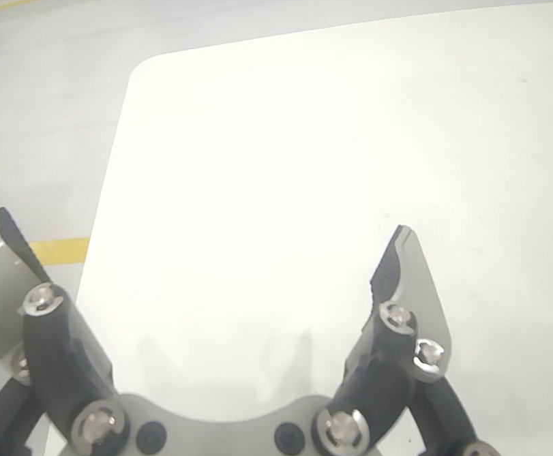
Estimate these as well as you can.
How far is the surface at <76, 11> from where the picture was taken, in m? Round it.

2.12 metres

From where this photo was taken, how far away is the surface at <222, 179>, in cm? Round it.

35 centimetres

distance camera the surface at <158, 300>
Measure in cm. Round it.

29 centimetres

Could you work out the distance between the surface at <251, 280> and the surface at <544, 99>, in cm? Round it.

40 centimetres

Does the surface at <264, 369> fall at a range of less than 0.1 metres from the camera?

no

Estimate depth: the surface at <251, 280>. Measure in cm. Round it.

29 centimetres

